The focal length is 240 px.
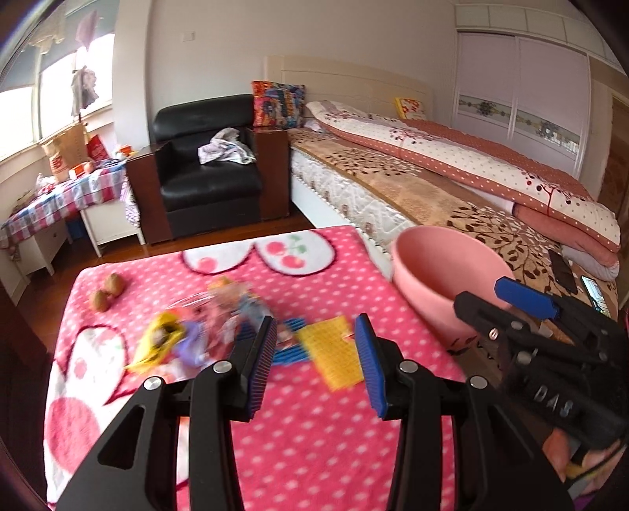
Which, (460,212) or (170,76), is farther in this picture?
(170,76)

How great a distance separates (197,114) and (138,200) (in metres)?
0.762

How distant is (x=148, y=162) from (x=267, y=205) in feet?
2.443

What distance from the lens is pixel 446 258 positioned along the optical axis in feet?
1.436

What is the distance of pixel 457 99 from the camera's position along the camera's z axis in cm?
215.5

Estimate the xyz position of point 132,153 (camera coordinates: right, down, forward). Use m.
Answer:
(-1.142, -0.663, 1.084)

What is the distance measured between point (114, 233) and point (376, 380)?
1.631 meters

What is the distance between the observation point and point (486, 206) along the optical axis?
0.559 metres

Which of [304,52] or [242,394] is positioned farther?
[304,52]

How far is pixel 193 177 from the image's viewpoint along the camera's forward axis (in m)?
1.140

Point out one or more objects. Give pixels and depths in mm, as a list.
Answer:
- pink polka-dot blanket [275,444]: 164 mm

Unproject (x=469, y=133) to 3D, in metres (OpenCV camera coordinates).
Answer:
(1.903, -1.549, 2.239)

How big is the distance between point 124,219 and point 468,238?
1.573 metres

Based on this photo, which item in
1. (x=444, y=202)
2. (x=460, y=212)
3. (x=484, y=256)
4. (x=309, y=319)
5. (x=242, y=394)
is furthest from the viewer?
(x=444, y=202)

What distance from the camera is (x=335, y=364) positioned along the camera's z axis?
0.222 meters

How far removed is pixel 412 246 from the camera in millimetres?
416

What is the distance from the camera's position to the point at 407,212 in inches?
23.68

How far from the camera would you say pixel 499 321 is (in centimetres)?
10.0
